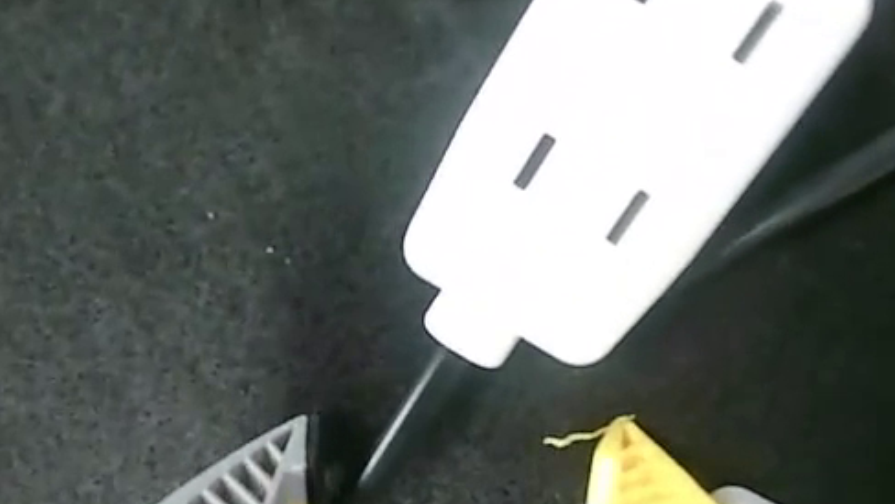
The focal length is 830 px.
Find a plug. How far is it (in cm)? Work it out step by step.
Position in the image: (685, 24)
Opposite edges: (496, 62), (729, 208)
Apparent size = √((729 - 496)² + (208 - 62)²) = 275 px
Real size ≈ 3.0 cm
Distance = focal length · real size / apparent size = 830 · 3.0 / 275 = 9.1 cm
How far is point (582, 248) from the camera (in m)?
0.094
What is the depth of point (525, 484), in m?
0.121
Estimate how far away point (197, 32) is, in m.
0.111
